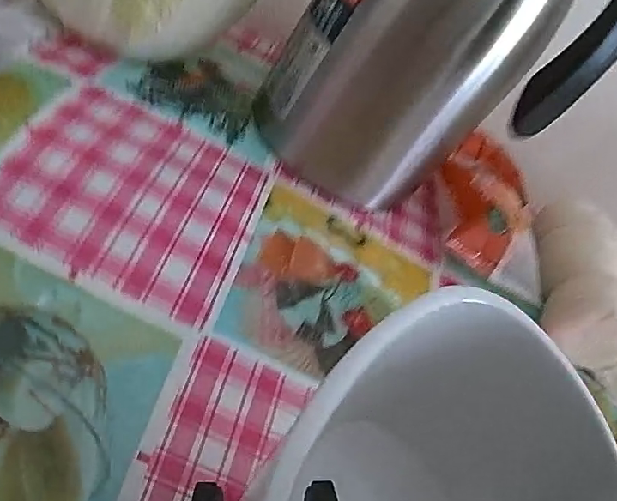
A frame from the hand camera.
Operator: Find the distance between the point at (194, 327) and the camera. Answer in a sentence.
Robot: Along the camera's viewing axis, the point at (194, 327) is 22.2 centimetres out.
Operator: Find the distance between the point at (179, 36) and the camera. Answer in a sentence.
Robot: Along the camera's viewing axis, the point at (179, 36) is 29.6 centimetres out.
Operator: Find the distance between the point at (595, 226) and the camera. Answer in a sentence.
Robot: Along the camera's viewing axis, the point at (595, 226) is 36.7 centimetres out.
